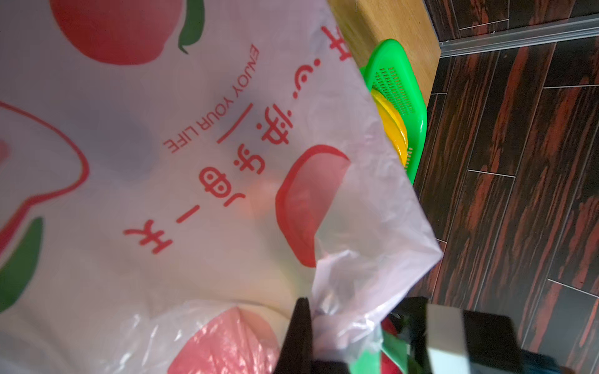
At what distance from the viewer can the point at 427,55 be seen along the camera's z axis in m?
0.592

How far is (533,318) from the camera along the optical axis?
54.6 centimetres

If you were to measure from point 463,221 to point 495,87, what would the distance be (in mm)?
383

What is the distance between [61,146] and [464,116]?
0.856 meters

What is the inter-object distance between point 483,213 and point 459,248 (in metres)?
0.121

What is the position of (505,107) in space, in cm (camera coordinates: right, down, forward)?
(56.2, -22.2, 60.0)

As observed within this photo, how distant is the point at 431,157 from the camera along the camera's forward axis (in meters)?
0.719

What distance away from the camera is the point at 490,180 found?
2.008 ft

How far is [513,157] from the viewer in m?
0.583

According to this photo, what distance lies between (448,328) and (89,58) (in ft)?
0.837

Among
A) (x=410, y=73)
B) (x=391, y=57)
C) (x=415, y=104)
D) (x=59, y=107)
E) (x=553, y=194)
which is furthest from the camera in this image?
(x=553, y=194)

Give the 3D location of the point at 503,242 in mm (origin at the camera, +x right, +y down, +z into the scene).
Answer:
(545, 136, 587)

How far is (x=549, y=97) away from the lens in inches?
21.52

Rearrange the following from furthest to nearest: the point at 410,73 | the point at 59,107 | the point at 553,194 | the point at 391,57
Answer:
1. the point at 553,194
2. the point at 410,73
3. the point at 391,57
4. the point at 59,107

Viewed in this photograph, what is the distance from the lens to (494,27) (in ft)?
1.910

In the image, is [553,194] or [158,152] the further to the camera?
[553,194]

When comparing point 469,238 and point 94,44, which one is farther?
point 469,238

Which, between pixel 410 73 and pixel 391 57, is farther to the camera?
pixel 410 73

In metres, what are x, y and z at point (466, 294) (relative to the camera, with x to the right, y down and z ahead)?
(0.480, 0.299, 0.640)

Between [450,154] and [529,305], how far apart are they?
430 mm

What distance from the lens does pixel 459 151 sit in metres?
0.666

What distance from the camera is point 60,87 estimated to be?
4.27 inches

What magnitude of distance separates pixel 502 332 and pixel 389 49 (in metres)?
0.286
